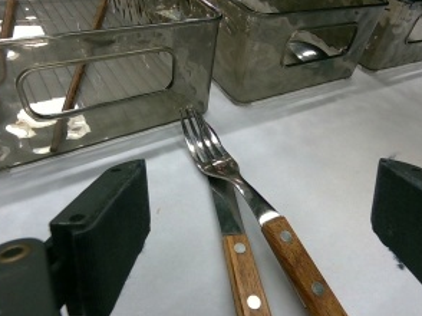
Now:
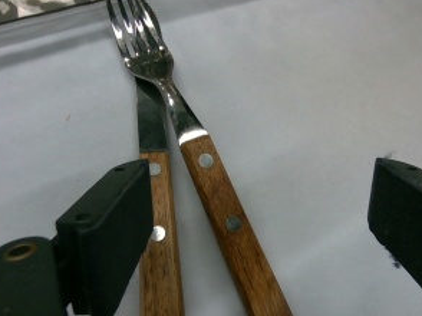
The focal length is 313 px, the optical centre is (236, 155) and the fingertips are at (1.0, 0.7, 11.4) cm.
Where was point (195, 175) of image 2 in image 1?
[279, 249]
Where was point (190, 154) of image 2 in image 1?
[272, 231]
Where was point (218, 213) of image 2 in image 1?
[304, 279]
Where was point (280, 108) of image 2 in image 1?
[325, 196]
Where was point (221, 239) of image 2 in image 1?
[311, 303]
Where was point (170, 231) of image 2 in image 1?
[263, 300]
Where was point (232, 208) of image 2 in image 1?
[313, 274]
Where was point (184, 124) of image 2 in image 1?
[261, 208]
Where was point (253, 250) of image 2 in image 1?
[339, 312]
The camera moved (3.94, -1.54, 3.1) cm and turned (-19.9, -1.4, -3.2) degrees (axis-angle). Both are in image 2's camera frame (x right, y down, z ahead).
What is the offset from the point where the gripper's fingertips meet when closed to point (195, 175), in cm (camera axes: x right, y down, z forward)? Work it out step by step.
Match in image 1: (279, 249)
Lens distortion: small
Corrected for the turn = (279, 249) rotated by (19.9, 1.4, 3.2) degrees = (283, 140)
Disparity in x = 283 - 195 = 88 px
Pixels from centre = 283 - 236 = 47 px
Depth = (focal length * move right - pixels from centre * move ahead) / disparity = (313 * 3.94 - 47 * 3.1) / 88 = (1233.22 - 145.7) / 88 = 1087.52 / 88 = 12.4 cm
Right of the camera = (x - centre x) * depth / focal length = (195 - 236) * 12.4 / 313 = -1.6 cm
Down from the camera = (y - centre y) * depth / focal length = (175 - 155) * 12.4 / 313 = 0.8 cm
Offset = (right, down, depth) - fingertips = (-1.6, 0.8, 12.4) - (1.0, 0.7, 11.4) = (-2.6, 0.1, 1.0) cm
Is that point where the fingertips would close? maybe
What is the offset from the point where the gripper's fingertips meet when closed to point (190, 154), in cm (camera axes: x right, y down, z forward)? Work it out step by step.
Match in image 1: (272, 231)
Lens distortion: small
Corrected for the turn = (272, 231) rotated by (19.9, 1.4, 3.2) degrees = (278, 123)
Disparity in x = 278 - 190 = 88 px
Pixels from centre = 278 - 236 = 42 px
Depth = (focal length * move right - pixels from centre * move ahead) / disparity = (313 * 3.94 - 42 * 3.1) / 88 = (1233.22 - 130.2) / 88 = 1103.02 / 88 = 12.5 cm
Right of the camera = (x - centre x) * depth / focal length = (190 - 236) * 12.5 / 313 = -1.8 cm
Down from the camera = (y - centre y) * depth / focal length = (154 - 155) * 12.5 / 313 = 0.0 cm
Offset = (right, down, depth) - fingertips = (-1.8, 0.0, 12.5) - (1.0, 0.7, 11.4) = (-2.8, -0.7, 1.1) cm
Is that point where the fingertips would close? maybe
